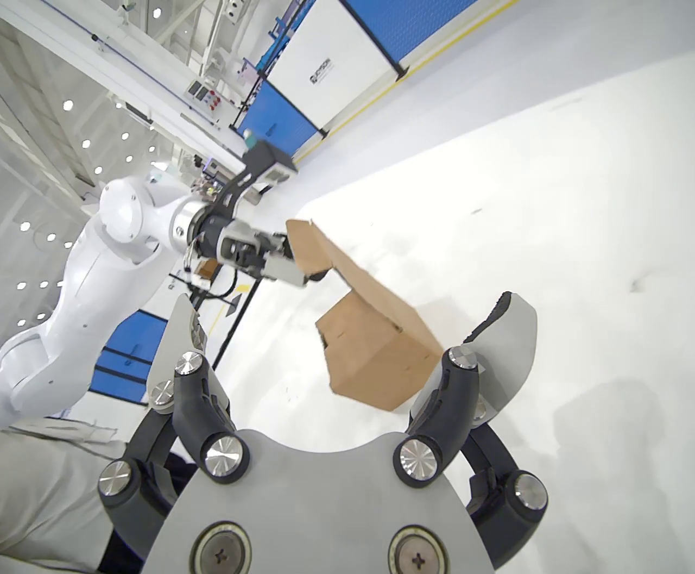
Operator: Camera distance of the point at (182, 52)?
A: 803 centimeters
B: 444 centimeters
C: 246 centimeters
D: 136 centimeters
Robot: B
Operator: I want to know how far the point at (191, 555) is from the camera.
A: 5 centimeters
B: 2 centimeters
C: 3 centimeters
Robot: A
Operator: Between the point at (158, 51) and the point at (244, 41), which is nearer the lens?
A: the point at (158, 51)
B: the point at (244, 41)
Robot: A
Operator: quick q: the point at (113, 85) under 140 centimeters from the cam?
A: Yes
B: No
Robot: B
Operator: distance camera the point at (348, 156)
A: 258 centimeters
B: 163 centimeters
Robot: A
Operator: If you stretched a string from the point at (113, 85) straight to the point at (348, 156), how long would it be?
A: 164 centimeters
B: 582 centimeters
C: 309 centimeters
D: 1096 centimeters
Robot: C
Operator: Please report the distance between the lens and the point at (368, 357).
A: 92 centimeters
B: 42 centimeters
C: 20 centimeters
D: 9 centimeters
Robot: C
